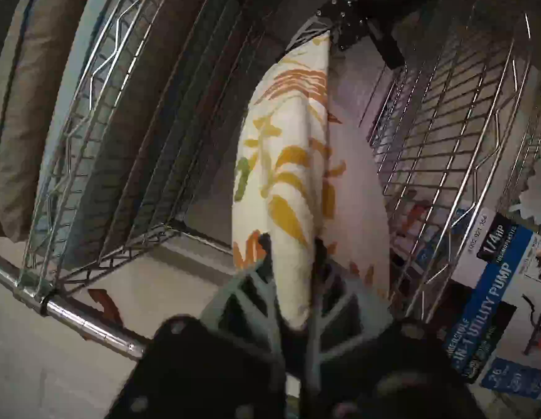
the spot at pixel x=164, y=120 depth (from camera) (mm) = 453
depth to the spot at pixel x=79, y=318 (mm) = 291
true distance the spot at pixel x=138, y=154 to the spot at pixel x=218, y=12 (mm) = 259
